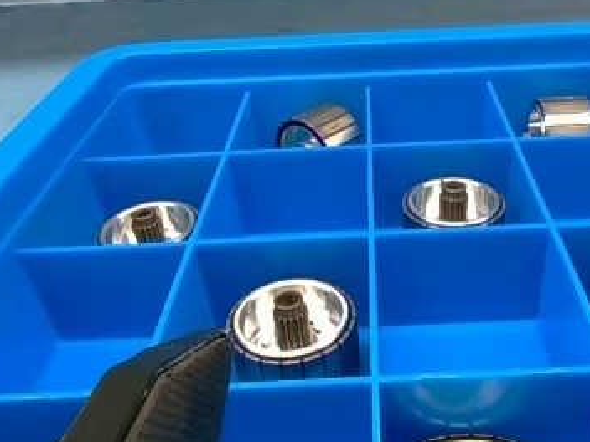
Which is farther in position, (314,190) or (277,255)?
(314,190)

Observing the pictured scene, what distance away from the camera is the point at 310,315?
0.577ft

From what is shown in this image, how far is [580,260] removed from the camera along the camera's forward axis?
0.18 metres

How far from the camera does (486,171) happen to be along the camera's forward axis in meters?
0.22

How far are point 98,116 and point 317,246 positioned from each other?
0.356 ft

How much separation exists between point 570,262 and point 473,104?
0.370 feet

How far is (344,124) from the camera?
24.5 centimetres

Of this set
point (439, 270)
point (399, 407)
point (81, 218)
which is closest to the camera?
point (399, 407)

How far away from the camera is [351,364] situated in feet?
0.56

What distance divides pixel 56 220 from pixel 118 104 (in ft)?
0.22

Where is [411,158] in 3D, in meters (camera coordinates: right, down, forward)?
(0.040, -0.021, 0.221)

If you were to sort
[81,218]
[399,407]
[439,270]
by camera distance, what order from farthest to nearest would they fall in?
1. [81,218]
2. [439,270]
3. [399,407]

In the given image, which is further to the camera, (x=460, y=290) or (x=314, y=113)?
(x=314, y=113)

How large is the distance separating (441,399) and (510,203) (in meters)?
0.10

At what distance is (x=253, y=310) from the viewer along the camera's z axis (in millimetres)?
178

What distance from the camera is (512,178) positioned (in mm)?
216

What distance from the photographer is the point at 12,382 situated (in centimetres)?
18.4

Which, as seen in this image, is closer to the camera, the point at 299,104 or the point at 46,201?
the point at 46,201

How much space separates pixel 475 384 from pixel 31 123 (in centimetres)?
16.5

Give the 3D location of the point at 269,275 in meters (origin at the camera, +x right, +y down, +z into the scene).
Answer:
(-0.007, 0.016, 0.189)

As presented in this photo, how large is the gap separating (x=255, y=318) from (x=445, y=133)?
0.13m

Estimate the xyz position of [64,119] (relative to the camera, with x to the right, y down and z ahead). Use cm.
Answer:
(-7.4, -3.3, 22.8)

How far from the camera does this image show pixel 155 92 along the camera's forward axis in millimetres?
268
